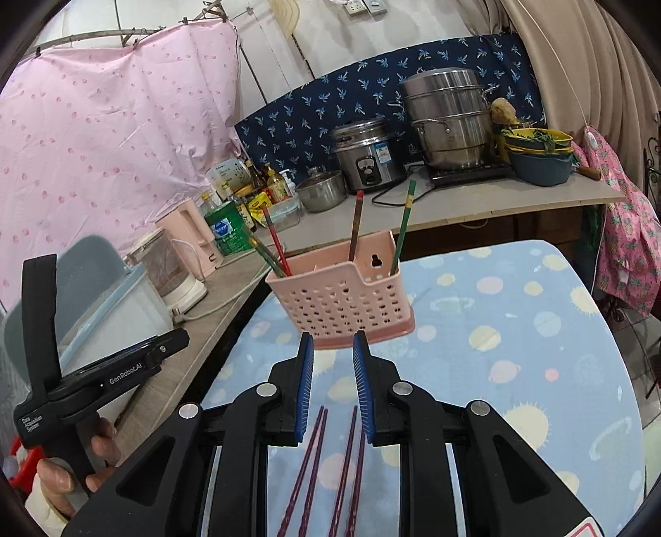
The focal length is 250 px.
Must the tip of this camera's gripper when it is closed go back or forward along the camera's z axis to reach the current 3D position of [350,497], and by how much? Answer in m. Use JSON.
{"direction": "forward", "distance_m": 0.073}

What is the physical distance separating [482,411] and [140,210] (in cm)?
94.9

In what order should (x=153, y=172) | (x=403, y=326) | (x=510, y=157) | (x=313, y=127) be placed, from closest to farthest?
(x=403, y=326) → (x=510, y=157) → (x=153, y=172) → (x=313, y=127)

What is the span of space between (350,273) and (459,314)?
0.19 meters

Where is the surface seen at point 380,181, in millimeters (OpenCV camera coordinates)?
(169, -337, 844)

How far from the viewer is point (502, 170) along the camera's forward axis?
612 millimetres

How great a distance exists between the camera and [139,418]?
0.31 metres

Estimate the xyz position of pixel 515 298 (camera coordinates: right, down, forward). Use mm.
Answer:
(288, 33, 327)

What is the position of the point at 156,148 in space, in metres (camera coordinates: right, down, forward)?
(-0.654, -0.479, 0.698)

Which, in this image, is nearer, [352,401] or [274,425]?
[274,425]

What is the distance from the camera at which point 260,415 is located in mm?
67

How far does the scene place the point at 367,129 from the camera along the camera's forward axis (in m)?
0.76

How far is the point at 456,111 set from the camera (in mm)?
551

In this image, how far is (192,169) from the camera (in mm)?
909

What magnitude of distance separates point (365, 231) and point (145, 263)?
23.19 inches

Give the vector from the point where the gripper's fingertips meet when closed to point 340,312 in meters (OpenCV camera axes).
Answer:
(0.010, 0.013, 0.236)

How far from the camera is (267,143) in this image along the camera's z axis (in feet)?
3.74

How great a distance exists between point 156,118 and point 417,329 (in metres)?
1.14

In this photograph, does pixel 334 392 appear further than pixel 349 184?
No

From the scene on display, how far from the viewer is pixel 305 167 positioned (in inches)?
47.54

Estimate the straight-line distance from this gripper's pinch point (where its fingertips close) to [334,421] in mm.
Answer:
224

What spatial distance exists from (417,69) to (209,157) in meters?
1.00

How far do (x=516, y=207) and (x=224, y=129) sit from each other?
1.23 m

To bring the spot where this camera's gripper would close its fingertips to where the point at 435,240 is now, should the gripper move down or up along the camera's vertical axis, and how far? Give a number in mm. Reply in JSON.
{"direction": "up", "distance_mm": 134}

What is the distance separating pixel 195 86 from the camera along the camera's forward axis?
775 mm

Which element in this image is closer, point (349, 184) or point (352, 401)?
point (352, 401)

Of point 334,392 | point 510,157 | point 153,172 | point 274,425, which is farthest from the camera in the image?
point 153,172
